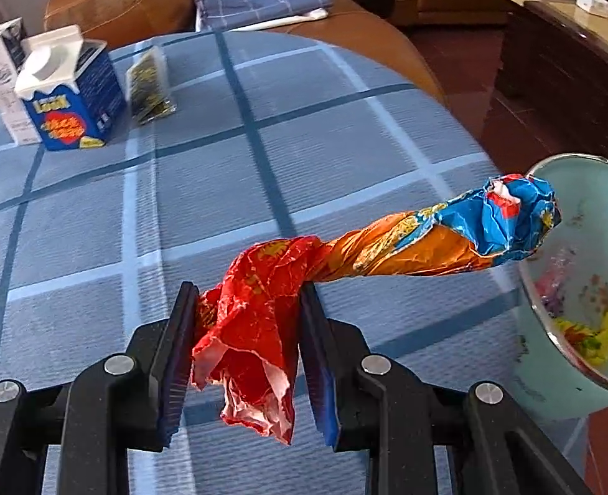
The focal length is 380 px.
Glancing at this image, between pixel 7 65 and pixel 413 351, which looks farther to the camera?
pixel 7 65

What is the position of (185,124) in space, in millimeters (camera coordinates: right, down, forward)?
(-102, -107, 312)

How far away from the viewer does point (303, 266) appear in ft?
0.37

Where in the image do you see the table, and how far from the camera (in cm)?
(71, 238), 24.1 cm

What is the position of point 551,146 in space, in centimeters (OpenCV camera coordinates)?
(94.1, -33.2, 118.2)

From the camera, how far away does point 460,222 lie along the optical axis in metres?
0.11

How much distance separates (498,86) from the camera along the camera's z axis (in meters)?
1.38

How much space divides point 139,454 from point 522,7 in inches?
61.60

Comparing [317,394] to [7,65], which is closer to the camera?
[317,394]

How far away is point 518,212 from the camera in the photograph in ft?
0.33

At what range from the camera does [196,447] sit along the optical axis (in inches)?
6.24

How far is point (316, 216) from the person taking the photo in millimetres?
244

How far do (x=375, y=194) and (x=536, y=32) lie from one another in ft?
4.35

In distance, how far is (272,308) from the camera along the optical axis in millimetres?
98

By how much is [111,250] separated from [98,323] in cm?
5.5

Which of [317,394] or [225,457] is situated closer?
[317,394]

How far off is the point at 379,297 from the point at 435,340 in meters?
0.04

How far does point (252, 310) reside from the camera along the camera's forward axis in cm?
9.4
